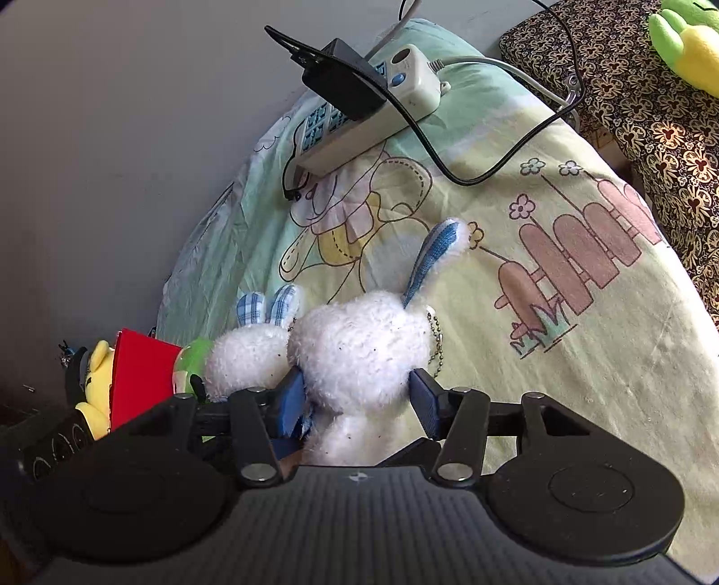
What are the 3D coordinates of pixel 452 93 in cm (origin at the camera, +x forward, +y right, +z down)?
(24.6, 8.1, -17.2)

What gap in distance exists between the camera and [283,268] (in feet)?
1.070

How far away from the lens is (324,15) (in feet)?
1.177

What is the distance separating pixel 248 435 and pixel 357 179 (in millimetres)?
263

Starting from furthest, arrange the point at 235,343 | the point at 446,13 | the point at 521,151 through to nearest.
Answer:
the point at 446,13, the point at 235,343, the point at 521,151

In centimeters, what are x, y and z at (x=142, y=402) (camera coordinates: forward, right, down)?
(26.1, -20.9, 10.6)

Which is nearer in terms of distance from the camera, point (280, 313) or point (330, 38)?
point (280, 313)

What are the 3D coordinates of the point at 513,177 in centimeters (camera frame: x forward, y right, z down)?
(18.0, 9.3, -7.0)

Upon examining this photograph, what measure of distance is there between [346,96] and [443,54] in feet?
0.418

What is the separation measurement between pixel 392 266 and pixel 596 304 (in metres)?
0.136

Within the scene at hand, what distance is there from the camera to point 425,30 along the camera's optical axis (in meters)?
0.317

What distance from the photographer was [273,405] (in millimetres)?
95

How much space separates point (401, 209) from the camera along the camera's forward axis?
0.794ft

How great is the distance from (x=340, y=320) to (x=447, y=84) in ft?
0.792

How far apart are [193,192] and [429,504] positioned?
0.652 meters

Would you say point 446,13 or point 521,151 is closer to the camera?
point 521,151

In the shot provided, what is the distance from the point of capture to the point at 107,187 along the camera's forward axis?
49.3 cm

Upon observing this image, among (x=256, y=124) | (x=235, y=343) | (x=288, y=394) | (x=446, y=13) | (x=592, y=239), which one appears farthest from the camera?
(x=256, y=124)

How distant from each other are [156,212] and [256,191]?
0.288m

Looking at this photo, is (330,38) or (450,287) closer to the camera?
(450,287)

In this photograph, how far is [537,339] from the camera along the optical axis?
0.478 feet

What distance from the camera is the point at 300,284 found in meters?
0.302

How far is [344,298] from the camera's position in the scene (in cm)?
25.5
